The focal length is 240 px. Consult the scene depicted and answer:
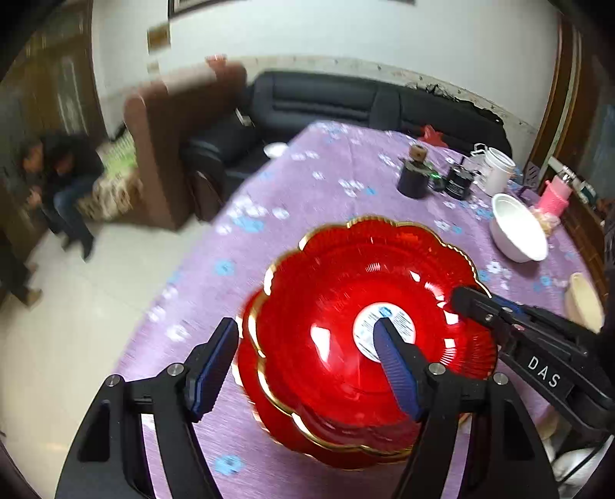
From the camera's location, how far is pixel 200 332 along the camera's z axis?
204mm

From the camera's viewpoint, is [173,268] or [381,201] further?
[173,268]

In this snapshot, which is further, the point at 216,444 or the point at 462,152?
the point at 462,152

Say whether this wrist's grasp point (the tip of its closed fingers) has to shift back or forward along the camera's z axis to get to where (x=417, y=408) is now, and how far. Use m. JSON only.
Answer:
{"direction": "back", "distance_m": 0.072}

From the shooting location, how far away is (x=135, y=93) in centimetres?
65.9

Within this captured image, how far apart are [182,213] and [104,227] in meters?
0.854

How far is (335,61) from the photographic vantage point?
1194 mm

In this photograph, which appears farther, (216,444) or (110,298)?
(110,298)

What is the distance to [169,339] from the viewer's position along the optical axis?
19.4 centimetres

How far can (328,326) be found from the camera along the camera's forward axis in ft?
0.509

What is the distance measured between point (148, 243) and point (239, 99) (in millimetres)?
1161

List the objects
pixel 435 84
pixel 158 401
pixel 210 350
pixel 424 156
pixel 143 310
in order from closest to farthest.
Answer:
1. pixel 158 401
2. pixel 210 350
3. pixel 424 156
4. pixel 143 310
5. pixel 435 84

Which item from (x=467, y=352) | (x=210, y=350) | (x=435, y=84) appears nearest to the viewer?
(x=210, y=350)

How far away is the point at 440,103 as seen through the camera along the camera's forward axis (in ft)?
3.510

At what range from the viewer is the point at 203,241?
28.6 cm

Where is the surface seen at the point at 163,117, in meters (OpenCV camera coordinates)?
(-0.702, -0.694, 0.850)

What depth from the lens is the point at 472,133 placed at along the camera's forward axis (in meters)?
1.085

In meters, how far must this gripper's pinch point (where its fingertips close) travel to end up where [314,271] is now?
0.045

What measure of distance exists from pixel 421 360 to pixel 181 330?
0.211m

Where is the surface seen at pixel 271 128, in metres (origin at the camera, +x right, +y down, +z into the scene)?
(-0.222, -0.816, 1.318)

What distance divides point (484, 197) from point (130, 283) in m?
1.629

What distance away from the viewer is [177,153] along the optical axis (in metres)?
1.062

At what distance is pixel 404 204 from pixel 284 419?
36.7 cm

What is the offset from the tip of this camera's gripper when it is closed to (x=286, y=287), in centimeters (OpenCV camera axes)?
(-1.3, -1.5, 2.5)

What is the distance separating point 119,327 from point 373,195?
4.362 ft

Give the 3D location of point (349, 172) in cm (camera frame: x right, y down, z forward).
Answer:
(8.2, -16.5, 42.8)

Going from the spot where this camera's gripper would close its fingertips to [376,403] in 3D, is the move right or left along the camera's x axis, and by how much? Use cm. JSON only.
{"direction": "right", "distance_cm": 4.4}
